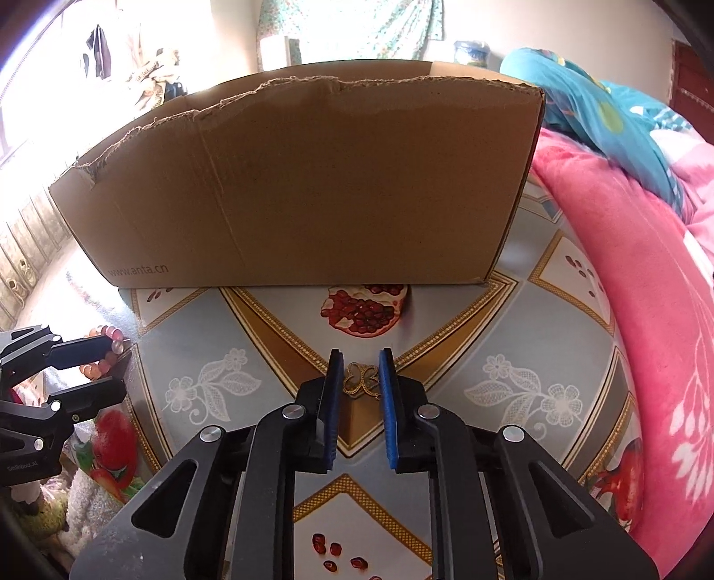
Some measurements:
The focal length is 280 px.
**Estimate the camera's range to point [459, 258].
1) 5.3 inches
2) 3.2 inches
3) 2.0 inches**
1) 5.3 inches

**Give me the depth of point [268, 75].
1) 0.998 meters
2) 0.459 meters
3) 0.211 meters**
3) 0.211 meters

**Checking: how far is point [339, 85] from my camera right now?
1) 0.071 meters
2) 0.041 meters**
1) 0.071 meters

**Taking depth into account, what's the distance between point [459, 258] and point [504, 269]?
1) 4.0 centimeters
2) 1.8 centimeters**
1) 4.0 centimeters

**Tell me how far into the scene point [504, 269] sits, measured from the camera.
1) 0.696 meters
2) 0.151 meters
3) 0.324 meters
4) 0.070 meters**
2) 0.151 meters

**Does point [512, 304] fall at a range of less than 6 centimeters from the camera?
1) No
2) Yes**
1) No

